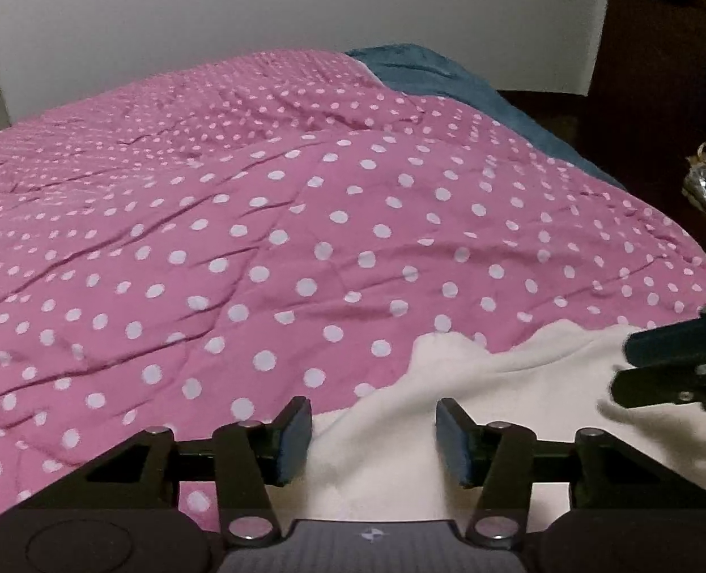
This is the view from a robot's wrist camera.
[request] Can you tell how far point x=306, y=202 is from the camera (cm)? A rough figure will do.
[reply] 23 cm
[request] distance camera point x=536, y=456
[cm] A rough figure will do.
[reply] 9 cm
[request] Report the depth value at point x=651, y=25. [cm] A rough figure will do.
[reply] 155 cm
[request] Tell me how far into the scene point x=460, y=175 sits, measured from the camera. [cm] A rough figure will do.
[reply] 27 cm
